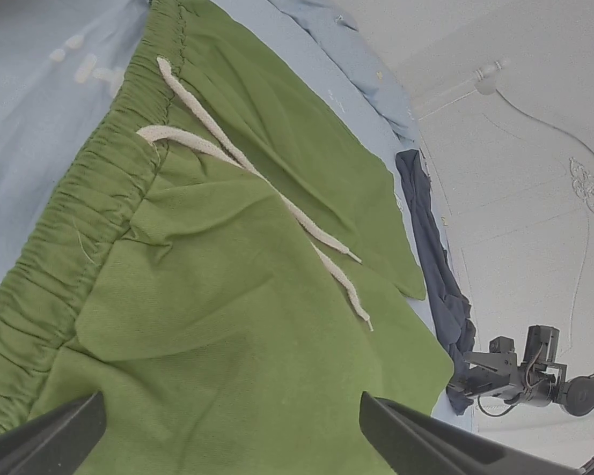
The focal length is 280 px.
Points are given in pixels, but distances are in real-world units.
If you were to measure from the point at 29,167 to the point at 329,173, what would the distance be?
244 mm

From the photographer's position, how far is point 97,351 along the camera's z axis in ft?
0.260

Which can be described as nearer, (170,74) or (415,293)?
(170,74)

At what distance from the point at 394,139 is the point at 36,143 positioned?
0.869 m

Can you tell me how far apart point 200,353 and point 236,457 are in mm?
53

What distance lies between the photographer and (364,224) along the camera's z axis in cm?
32.3

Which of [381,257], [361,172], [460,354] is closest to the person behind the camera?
[381,257]

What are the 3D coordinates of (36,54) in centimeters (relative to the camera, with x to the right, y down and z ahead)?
(-13.8, -11.0, 9.8)

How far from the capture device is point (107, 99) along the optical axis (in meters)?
0.129

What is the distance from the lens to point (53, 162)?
9.7 centimetres

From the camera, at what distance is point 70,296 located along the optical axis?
79mm

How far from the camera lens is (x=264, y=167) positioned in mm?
191

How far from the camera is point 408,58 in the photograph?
5.044 ft

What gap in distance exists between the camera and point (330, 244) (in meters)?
0.222

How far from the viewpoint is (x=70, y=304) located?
7.8cm

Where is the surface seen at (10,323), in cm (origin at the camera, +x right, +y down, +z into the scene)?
(-10.1, 2.9, 6.3)

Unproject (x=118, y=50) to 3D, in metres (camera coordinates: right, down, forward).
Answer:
(-0.113, -0.132, 0.146)

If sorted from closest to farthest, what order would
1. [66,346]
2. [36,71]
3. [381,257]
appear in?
[66,346]
[36,71]
[381,257]

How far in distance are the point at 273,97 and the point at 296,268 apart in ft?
0.507

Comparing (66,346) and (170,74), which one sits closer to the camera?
(66,346)

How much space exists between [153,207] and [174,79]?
8.8cm

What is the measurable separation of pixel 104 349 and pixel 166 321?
2.7cm

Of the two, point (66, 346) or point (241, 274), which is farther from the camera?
point (241, 274)
